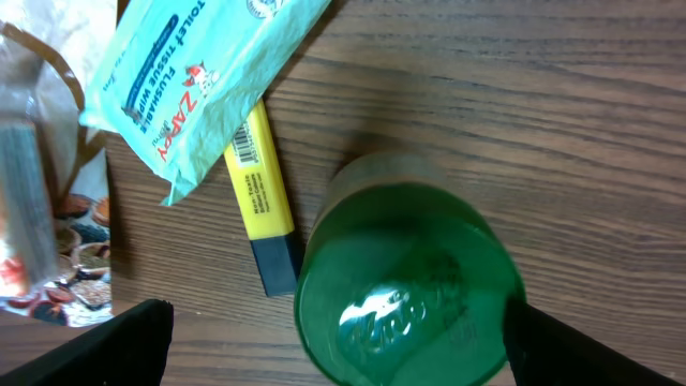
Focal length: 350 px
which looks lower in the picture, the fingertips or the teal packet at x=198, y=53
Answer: The fingertips.
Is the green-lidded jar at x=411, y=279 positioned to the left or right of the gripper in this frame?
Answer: Right.
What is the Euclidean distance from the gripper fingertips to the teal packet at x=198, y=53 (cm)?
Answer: ~11.4 centimeters.
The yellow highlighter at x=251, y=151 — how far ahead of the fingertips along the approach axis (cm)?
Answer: ~8.5 centimeters.
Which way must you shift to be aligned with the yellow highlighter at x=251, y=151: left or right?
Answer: Left.
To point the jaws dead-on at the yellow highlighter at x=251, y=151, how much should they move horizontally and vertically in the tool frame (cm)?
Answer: 4.2 centimeters to the left, then 2.0 centimeters up.
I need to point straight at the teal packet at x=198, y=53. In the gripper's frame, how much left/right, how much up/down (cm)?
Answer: 5.6 centimeters to the left, then 6.4 centimeters up.
